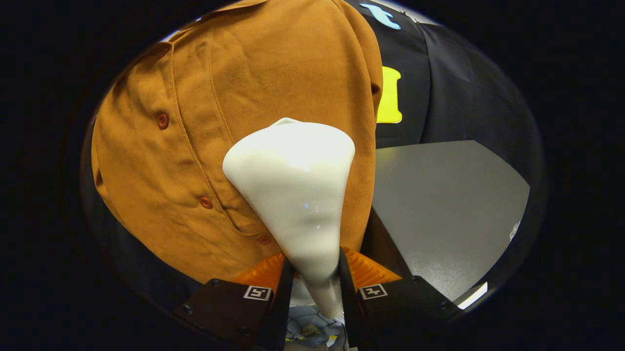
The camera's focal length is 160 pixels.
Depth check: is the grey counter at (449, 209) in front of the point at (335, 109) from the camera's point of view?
no
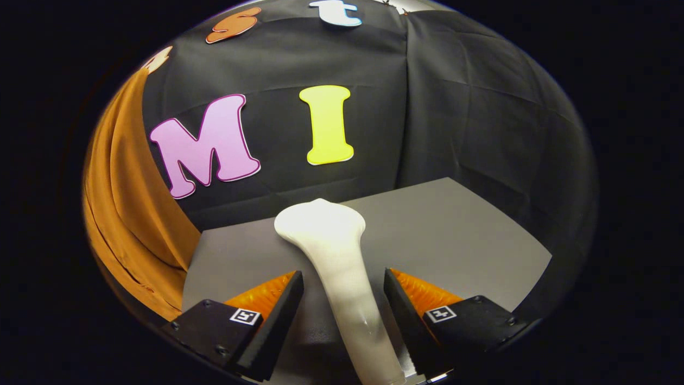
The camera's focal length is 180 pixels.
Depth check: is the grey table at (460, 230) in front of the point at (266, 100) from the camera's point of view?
yes
